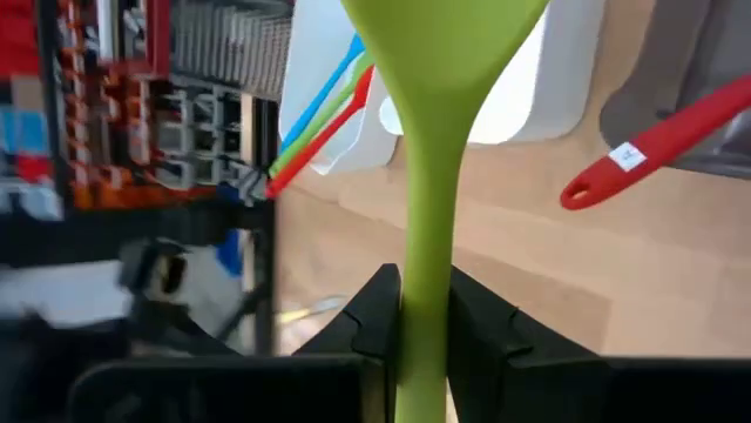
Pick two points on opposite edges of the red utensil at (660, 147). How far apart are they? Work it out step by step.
Real size ≈ 1.7 cm
Edges: (649, 128), (669, 162)
Size in pixels = √((669 - 649)² + (162 - 128)²) = 39 px
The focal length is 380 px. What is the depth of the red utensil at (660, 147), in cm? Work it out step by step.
Distance = focal length · real size / size in pixels = 380 · 1.7 / 39 = 16.6 cm
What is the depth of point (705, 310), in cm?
22.1
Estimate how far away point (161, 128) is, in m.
2.003
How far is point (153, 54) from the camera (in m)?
0.457
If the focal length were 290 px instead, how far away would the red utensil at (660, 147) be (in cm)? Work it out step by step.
Distance = focal length · real size / size in pixels = 290 · 1.7 / 39 = 12.6 cm
